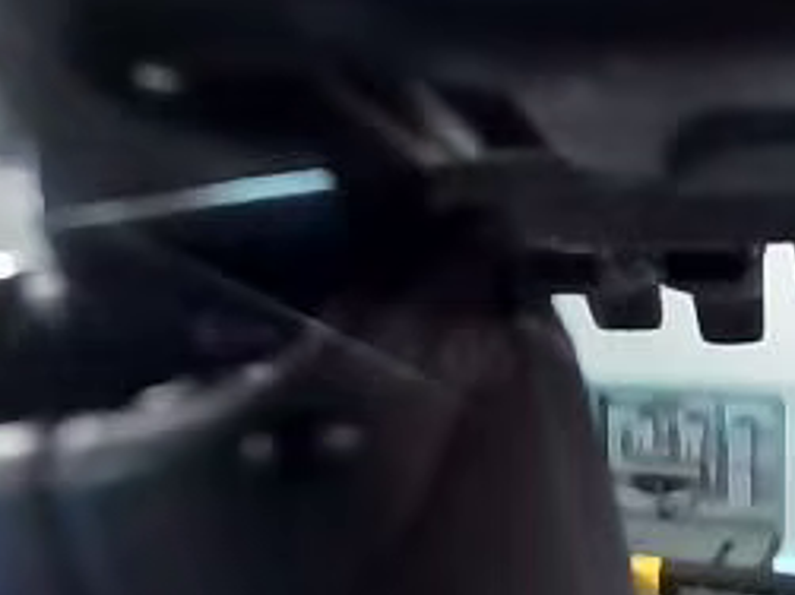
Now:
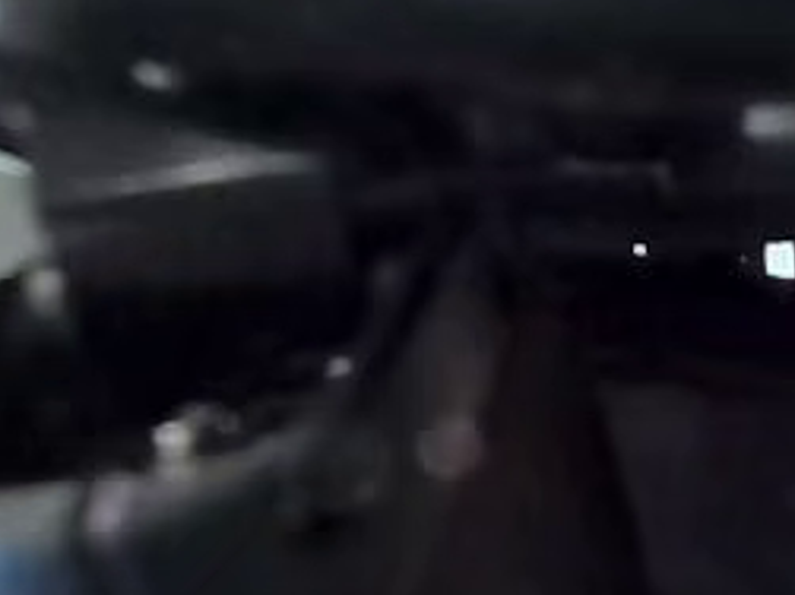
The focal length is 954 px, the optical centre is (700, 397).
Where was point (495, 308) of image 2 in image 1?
on the gripper
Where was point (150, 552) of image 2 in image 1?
on the gripper
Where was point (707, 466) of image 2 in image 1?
out of view
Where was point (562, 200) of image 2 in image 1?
on the gripper
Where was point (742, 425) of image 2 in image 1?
out of view
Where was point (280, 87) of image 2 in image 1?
on the gripper
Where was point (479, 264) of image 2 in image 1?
on the gripper
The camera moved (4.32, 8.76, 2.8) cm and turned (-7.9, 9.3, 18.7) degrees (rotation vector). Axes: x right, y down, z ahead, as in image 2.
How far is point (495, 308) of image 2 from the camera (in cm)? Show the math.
In image 1: it moves with the camera, so can't triangulate
Depth by eye: about 6.3 cm
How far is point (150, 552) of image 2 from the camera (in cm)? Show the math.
In image 1: it moves with the camera, so can't triangulate
Depth by eye: about 4.8 cm
